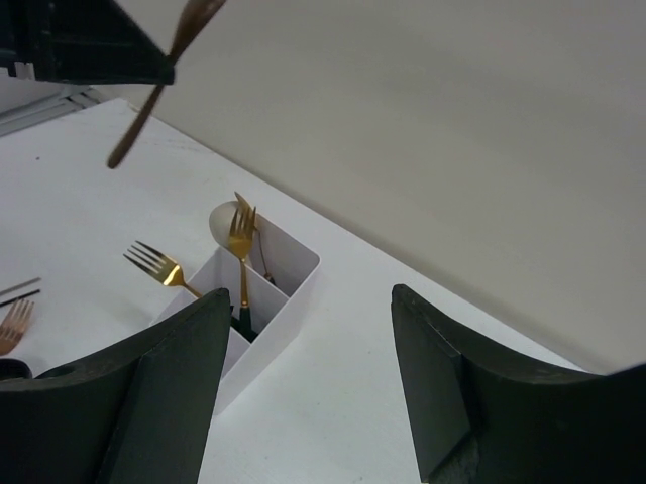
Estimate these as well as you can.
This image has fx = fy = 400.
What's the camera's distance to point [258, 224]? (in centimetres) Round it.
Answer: It's roughly 42 cm from the lens.
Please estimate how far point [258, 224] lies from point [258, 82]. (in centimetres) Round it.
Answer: My estimate is 25 cm.
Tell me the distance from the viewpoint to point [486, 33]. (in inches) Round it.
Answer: Around 15 in.
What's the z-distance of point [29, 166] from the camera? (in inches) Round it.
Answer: It's about 23 in away.
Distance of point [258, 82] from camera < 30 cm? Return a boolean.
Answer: false
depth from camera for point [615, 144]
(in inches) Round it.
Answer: Roughly 15 in from the viewpoint.
